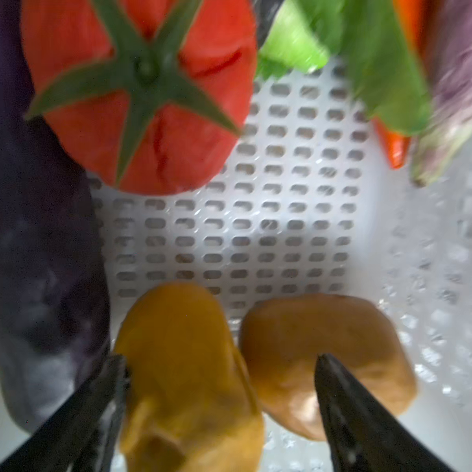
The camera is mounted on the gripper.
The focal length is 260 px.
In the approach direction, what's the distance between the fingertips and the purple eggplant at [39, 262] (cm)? 2.0 cm.
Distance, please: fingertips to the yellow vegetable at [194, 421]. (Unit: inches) 0.7 in.
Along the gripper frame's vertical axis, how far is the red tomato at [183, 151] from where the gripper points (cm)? 7.1 cm up.
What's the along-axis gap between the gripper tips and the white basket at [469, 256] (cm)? 3.2 cm.
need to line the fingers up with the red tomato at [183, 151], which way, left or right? Left.
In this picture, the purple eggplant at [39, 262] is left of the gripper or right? Left.
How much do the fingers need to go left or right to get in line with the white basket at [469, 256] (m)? 0.107 m right.
